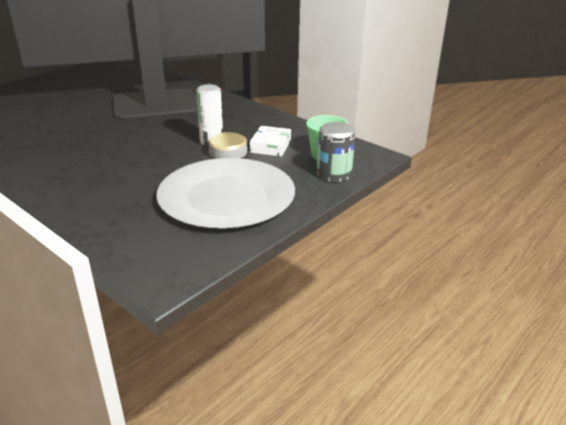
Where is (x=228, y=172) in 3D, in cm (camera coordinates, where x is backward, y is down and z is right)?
(-117.4, -8.5, -11.5)

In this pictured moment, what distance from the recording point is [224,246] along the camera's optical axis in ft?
3.157

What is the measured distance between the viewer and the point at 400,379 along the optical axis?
5.551 ft

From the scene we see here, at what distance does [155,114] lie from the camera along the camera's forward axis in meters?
1.432

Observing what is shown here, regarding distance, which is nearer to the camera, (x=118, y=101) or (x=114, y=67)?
(x=118, y=101)

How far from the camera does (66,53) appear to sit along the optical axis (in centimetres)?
137.3

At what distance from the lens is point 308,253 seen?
7.315ft

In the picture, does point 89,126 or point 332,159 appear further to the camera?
point 89,126

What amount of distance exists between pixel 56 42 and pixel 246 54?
4.775 ft

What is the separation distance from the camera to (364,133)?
2.494m

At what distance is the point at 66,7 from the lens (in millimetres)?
1321

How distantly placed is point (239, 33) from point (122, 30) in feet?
0.975

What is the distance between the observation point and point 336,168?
1133 mm

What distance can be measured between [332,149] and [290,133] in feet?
0.752

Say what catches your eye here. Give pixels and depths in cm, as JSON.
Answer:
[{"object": "box", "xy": [270, 140], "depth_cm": 125.8}, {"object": "can", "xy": [227, 146], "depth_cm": 121.6}, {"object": "plate", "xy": [225, 192], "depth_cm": 110.9}]

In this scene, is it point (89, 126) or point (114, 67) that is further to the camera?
point (114, 67)

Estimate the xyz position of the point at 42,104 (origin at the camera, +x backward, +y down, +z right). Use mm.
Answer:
(-1497, -289, -646)

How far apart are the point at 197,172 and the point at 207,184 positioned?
4.5 centimetres
